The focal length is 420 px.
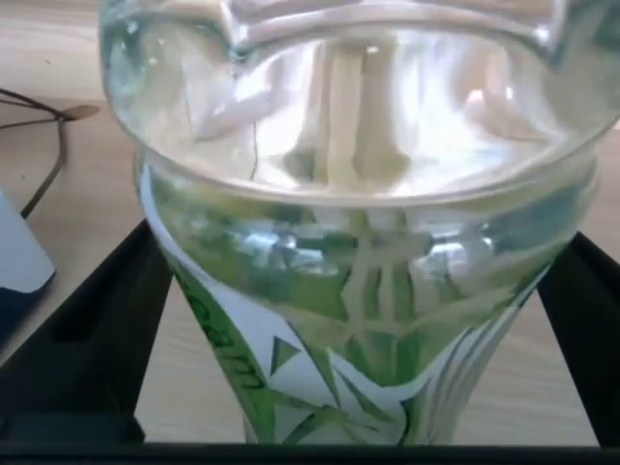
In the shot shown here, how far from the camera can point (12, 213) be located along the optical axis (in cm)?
23.0

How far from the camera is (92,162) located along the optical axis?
0.399 m

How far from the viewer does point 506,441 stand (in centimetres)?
17.3

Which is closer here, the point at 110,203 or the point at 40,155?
the point at 110,203

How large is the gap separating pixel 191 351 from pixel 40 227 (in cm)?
18.6

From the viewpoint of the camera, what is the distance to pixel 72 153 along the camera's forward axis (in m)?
0.416

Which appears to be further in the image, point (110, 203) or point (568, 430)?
point (110, 203)

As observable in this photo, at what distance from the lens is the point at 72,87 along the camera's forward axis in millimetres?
508

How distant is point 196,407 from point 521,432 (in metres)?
0.141

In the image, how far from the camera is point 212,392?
197 mm

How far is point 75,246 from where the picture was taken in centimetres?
29.7

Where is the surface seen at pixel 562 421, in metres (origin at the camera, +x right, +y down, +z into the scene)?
(0.108, 0.081, 0.177)

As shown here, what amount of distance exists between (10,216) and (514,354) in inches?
10.67

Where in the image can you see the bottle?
[361,258]

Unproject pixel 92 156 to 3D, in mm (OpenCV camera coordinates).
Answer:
(-208, -72, 409)

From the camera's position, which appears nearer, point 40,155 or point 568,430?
point 568,430

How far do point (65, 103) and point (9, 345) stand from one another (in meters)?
0.386

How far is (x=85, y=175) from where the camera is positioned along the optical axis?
0.381m
